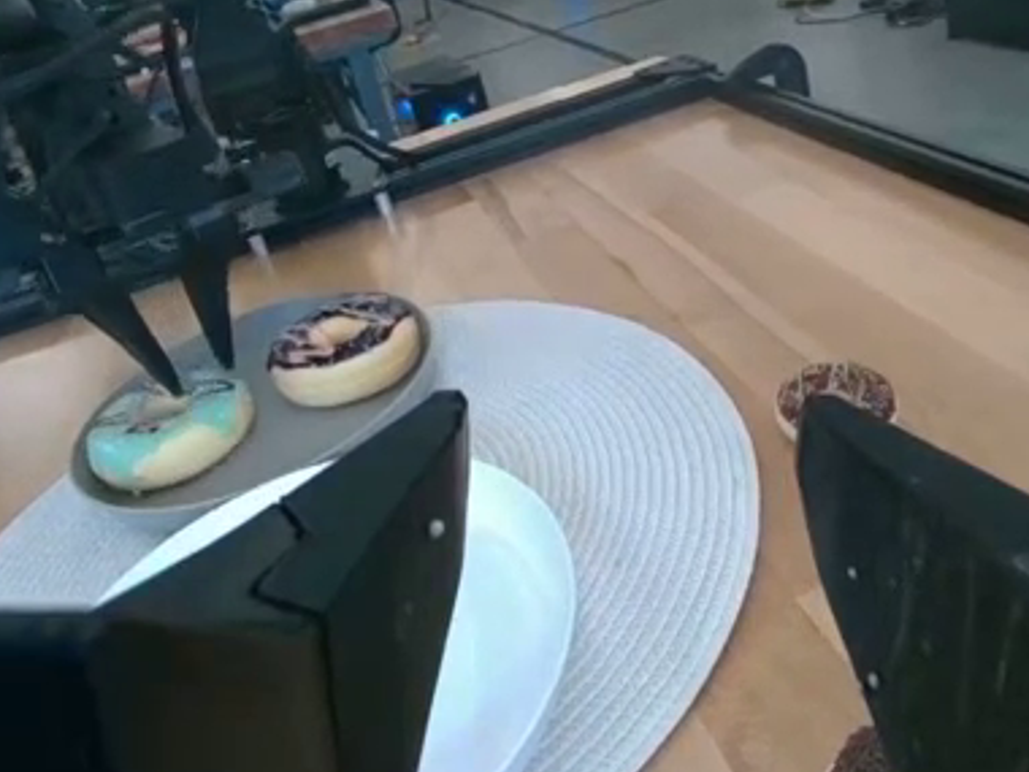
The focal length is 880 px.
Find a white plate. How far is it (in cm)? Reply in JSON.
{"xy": [510, 640], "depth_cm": 29.7}
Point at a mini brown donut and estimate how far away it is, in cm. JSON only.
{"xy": [347, 353], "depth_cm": 45.2}
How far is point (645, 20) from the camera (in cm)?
412.2
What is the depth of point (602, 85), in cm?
85.4
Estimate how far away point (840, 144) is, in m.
0.623
